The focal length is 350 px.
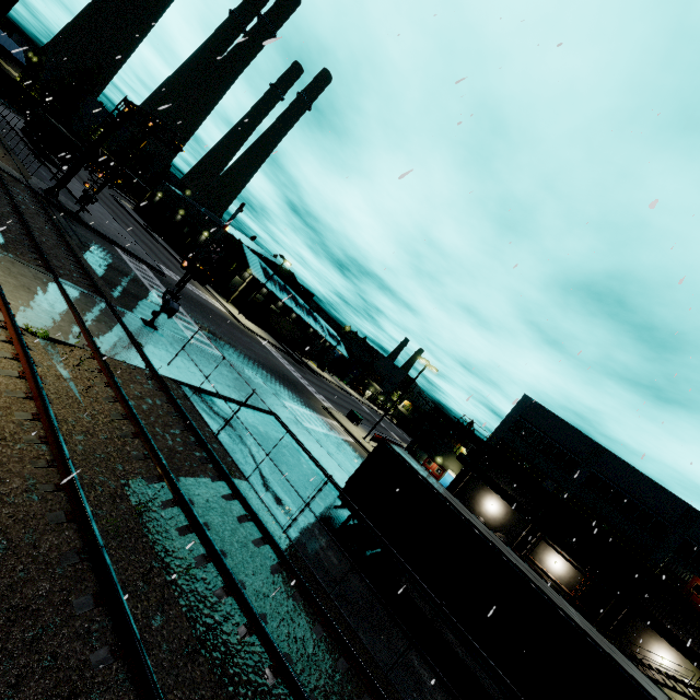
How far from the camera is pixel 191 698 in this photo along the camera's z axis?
4.84 metres

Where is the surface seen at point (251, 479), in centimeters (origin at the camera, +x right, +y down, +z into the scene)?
(-328, 430, 1160)

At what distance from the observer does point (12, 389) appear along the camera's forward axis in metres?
7.23

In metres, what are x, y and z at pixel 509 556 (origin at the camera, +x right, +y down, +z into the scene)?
(5.10, 6.61, 11.22)

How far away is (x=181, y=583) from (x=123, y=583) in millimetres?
1152

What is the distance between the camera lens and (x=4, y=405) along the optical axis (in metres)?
6.75

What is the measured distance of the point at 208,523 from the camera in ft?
26.4

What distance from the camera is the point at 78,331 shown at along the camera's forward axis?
11242 millimetres

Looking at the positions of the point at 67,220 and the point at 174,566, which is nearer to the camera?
the point at 174,566

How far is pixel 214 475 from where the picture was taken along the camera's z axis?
32.3 feet

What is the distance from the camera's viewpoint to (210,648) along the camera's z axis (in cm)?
572

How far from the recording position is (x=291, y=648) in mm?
6785

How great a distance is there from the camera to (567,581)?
32.3 metres

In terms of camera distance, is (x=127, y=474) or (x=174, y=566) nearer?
(x=174, y=566)

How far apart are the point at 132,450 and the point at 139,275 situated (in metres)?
21.7

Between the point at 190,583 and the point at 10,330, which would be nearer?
the point at 190,583

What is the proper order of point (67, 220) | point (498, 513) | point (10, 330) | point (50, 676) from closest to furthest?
point (50, 676) → point (10, 330) → point (67, 220) → point (498, 513)

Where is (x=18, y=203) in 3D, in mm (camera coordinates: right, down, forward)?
(-17709, -7790, 18672)

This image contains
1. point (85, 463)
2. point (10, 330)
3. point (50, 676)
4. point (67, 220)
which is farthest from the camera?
point (67, 220)

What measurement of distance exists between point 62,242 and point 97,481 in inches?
699

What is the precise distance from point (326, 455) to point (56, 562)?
15.6 m

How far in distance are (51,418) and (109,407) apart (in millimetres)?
2163

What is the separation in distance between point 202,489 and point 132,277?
20263 mm
